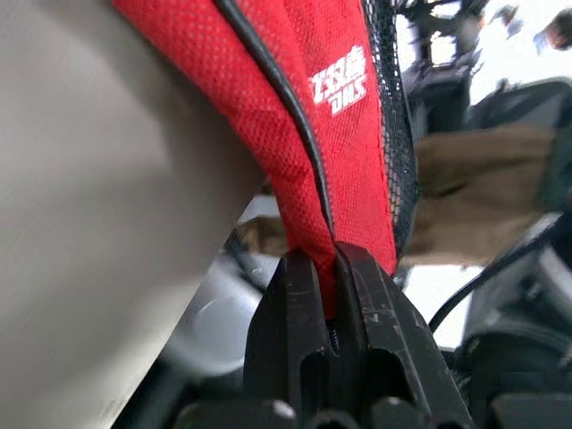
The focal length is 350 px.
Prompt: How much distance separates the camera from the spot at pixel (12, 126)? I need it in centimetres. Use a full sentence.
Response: The spot at pixel (12, 126) appears at a camera distance of 6.7 centimetres.

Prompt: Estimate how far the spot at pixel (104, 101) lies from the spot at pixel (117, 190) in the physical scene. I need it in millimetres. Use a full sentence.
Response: The straight-line distance between the spot at pixel (117, 190) and the spot at pixel (104, 101) is 20 millimetres.

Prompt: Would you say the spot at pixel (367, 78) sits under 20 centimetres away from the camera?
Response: yes

